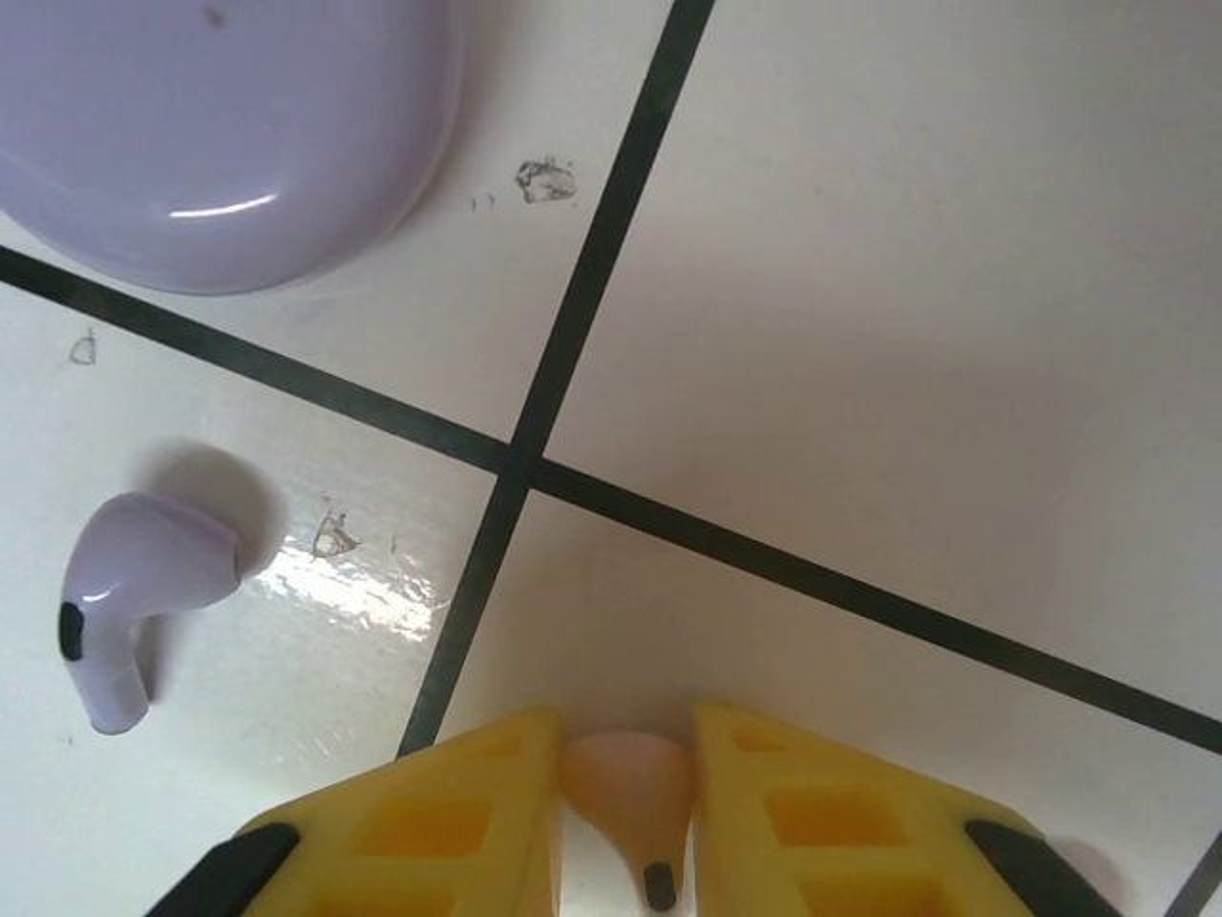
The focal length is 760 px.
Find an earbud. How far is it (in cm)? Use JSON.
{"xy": [149, 554], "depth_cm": 8.2}
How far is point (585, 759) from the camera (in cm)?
9.0
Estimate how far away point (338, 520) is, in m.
0.089
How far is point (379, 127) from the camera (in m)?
0.068
